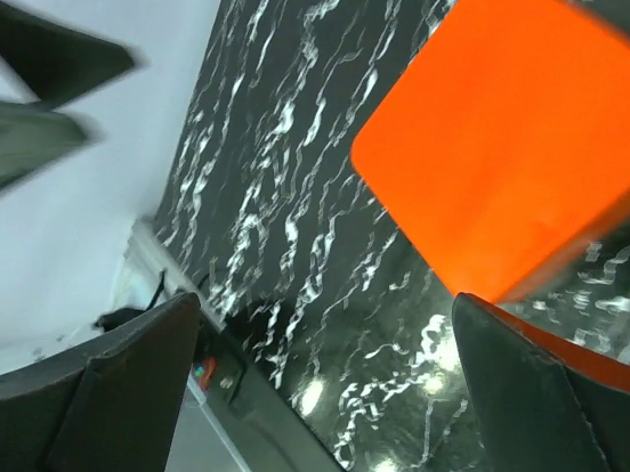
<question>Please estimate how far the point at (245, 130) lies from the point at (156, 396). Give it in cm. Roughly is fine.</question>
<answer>53cm</answer>
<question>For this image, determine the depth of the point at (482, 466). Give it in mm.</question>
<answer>359mm</answer>
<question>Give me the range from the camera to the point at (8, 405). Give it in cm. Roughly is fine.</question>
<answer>6cm</answer>
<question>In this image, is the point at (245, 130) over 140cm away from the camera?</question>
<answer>no</answer>
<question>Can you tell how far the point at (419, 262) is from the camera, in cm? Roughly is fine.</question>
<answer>41cm</answer>
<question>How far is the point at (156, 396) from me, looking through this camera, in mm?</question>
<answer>113mm</answer>
